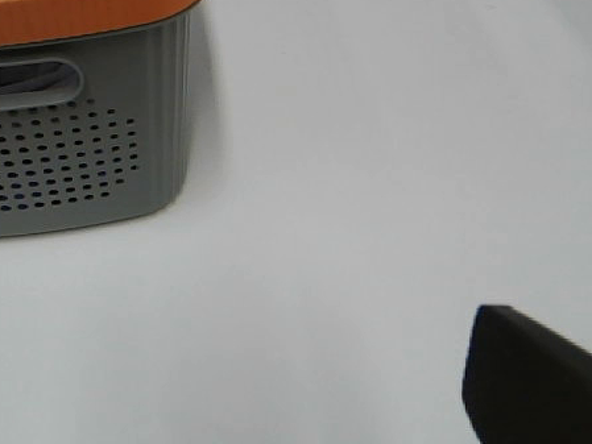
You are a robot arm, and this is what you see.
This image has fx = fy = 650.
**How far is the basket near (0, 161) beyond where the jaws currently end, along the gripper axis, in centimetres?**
About 25.8 centimetres along the axis.

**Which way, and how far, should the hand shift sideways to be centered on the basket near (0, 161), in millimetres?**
Approximately 117 millimetres left.

